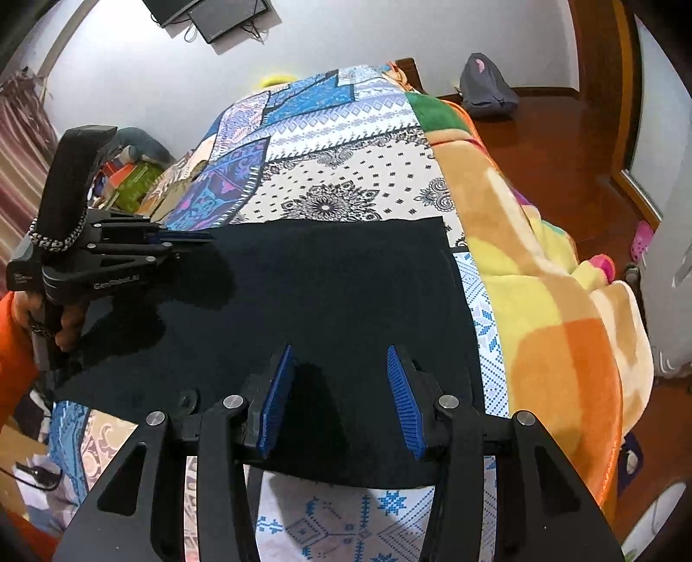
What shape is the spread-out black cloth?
The black cloth is roughly rectangular.
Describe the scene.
A dark piece of fabric lies spread out on a bed with a patterned, multicoloured cover, and a fluffy blanket hangs along the right side. A person in orange sleeves holds another black gripper device at the left. Behind the bed are a pale wall and a reddish-brown floor with a grey bag on it.
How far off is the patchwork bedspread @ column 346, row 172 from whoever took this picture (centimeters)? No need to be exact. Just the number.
29
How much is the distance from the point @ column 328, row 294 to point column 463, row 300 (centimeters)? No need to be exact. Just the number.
9
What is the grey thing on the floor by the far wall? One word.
Bag
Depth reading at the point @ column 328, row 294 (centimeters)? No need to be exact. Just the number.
17
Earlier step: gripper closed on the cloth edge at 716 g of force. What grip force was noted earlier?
The grip force noted earlier was 716 g.
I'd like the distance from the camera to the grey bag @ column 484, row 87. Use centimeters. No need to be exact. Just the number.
97
